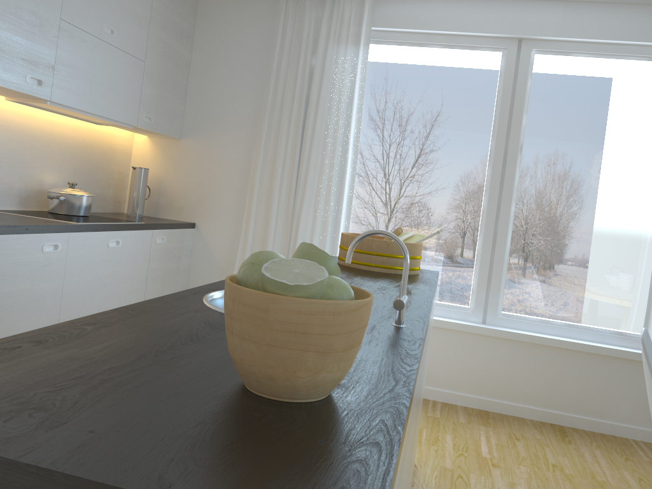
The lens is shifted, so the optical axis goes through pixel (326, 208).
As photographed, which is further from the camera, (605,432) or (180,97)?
(180,97)

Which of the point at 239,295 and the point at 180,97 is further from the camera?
the point at 180,97

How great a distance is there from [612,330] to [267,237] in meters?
2.33

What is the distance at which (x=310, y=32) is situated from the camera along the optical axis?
155 inches

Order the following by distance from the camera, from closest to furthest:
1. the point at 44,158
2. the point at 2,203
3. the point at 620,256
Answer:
1. the point at 2,203
2. the point at 44,158
3. the point at 620,256

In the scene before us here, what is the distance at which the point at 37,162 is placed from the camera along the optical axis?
334 centimetres

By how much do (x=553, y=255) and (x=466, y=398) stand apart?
3.62ft

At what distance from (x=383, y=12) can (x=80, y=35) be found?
1971 millimetres

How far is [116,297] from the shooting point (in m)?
3.27

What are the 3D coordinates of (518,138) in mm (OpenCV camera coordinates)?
(1278, -467, 3739)

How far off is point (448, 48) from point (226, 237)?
2059 mm

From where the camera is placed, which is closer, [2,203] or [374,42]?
[2,203]

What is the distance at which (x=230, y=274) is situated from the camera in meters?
4.09

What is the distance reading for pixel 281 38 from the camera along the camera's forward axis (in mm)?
3994

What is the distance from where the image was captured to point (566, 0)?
3624mm

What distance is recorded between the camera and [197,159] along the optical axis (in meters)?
4.17

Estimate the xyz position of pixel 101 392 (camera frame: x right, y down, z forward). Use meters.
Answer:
(-0.27, 0.22, 0.68)

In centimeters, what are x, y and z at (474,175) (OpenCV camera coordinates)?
(101, -23, 383)

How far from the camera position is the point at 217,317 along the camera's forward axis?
1.15 metres

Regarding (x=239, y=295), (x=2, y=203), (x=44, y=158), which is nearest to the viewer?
(x=239, y=295)

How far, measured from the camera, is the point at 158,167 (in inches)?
167

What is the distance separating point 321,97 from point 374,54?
0.51 m

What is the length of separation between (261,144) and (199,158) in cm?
52
